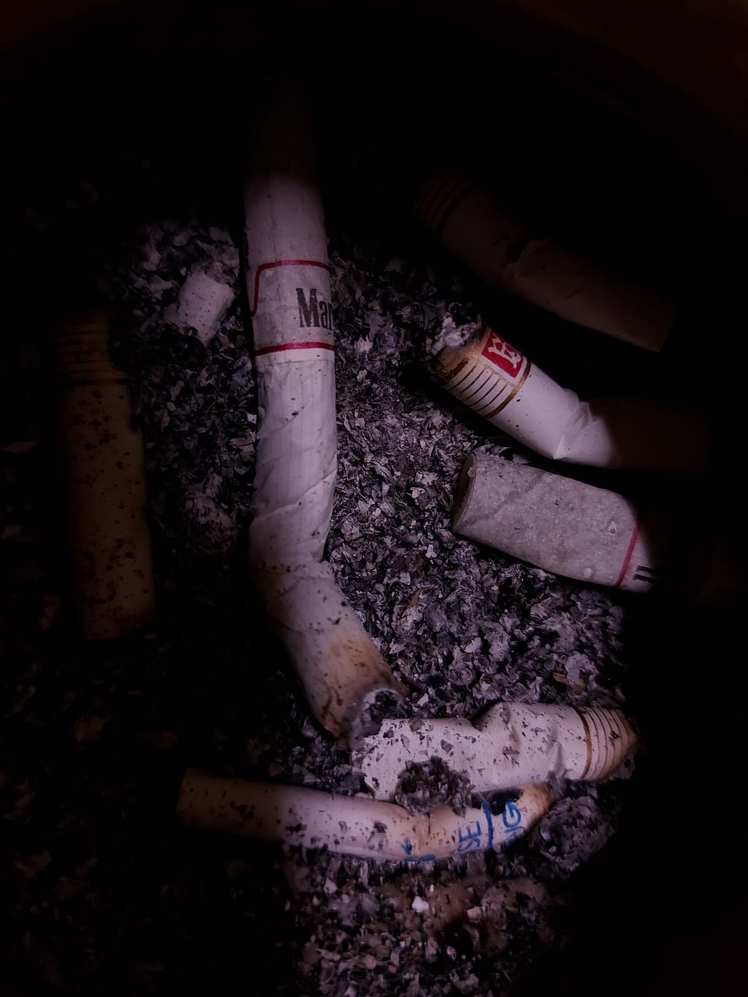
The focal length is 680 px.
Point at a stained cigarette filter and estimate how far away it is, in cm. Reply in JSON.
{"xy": [353, 821], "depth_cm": 6.5}
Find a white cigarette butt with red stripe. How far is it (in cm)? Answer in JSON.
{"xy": [299, 430], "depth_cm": 6.8}
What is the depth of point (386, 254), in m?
0.08
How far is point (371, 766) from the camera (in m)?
0.07
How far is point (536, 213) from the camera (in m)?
0.07
